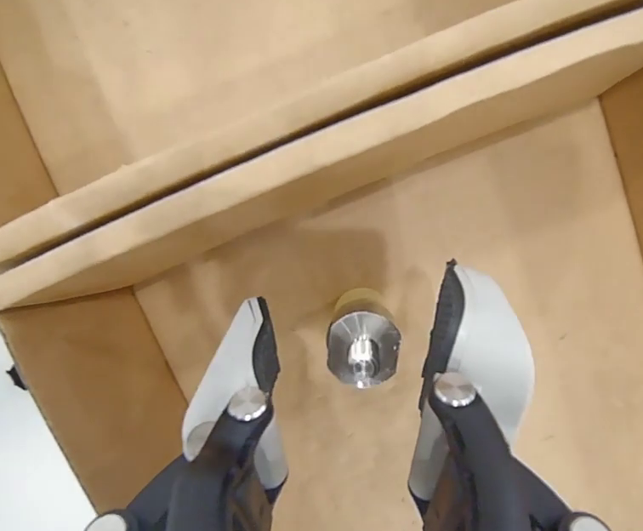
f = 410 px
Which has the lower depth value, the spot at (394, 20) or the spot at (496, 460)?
the spot at (496, 460)
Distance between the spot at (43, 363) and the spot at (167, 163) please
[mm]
approx. 70mm
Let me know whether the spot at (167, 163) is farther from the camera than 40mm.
yes
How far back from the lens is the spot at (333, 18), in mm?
approx. 157mm
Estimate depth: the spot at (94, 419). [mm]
approx. 130mm
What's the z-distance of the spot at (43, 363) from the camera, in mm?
approx. 122mm
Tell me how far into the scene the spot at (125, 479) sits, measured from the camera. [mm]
approx. 129mm
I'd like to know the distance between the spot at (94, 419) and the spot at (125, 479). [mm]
approx. 22mm
